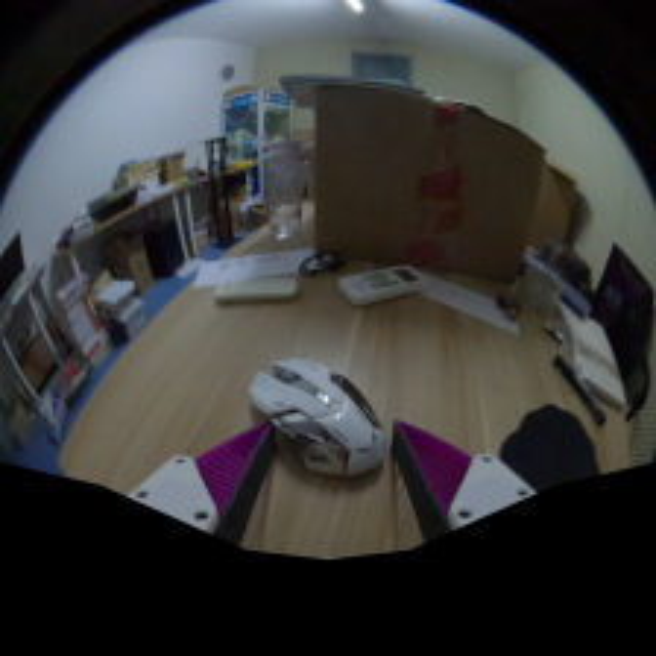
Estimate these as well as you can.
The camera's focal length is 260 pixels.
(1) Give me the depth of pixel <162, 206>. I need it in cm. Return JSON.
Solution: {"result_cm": 194.8}
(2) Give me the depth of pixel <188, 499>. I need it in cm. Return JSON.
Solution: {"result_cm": 6.5}
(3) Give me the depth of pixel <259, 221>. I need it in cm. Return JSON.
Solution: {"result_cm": 248.5}
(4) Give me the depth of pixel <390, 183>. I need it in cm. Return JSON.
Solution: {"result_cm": 34.2}
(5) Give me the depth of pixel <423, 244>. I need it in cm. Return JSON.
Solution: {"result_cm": 40.2}
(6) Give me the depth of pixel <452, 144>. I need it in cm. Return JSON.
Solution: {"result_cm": 27.9}
